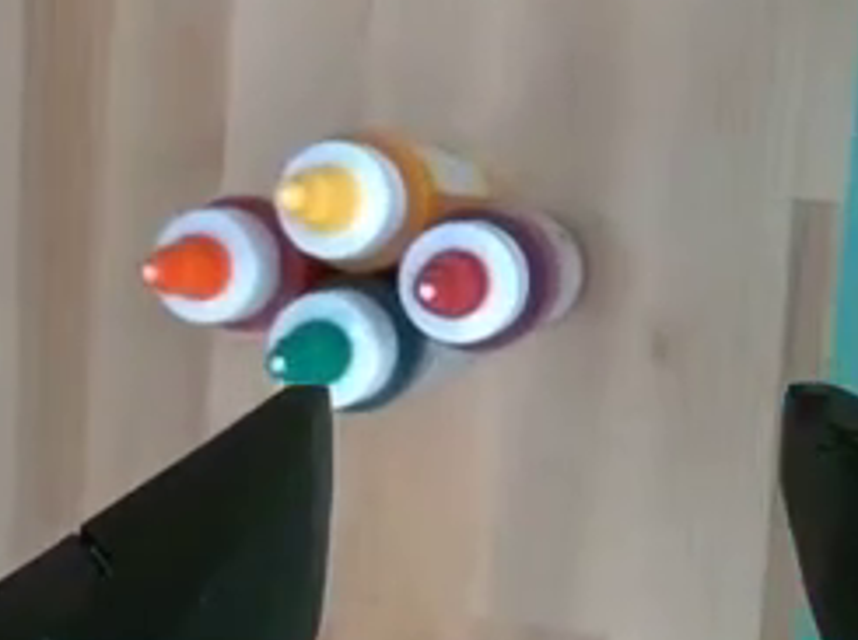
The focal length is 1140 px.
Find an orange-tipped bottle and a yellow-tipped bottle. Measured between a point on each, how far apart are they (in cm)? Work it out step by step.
Orange-tipped bottle: pixel (225, 271), depth ≈ 26.2 cm
Yellow-tipped bottle: pixel (365, 187), depth ≈ 25.5 cm
Offset across the image ≈ 3.8 cm
Depth offset = 26.2 − 25.5 = 0.7 cm
Distance = √(offset across the image² + depth offset²) = √(3.8² + 0.7²) = 3.9 cm
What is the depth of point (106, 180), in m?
0.377
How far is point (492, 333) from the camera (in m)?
0.254
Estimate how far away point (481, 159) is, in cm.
34.8
